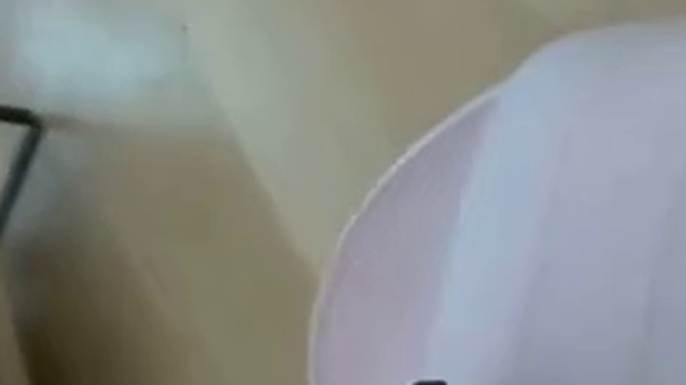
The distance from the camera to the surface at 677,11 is 15.8 centimeters.
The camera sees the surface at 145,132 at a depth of 33.5 centimeters.
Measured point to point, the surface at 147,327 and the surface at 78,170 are 9.6 centimeters apart.
